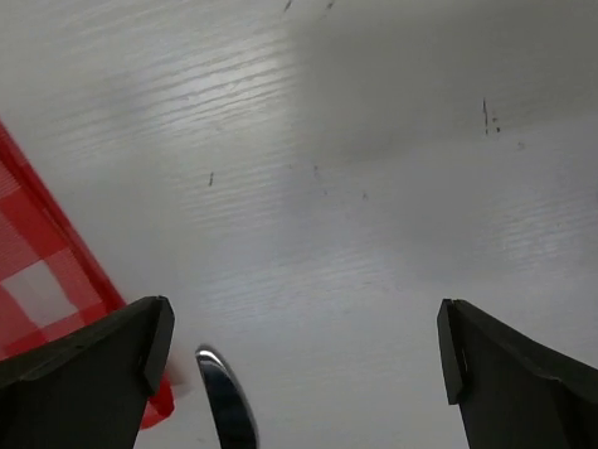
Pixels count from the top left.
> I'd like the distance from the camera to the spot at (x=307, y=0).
7.0 inches
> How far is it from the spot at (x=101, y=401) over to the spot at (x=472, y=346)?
3.5 inches
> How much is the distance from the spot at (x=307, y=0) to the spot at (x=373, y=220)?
3.4 inches
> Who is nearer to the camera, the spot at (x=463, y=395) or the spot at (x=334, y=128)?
the spot at (x=463, y=395)
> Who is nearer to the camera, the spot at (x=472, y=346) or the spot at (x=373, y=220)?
the spot at (x=472, y=346)
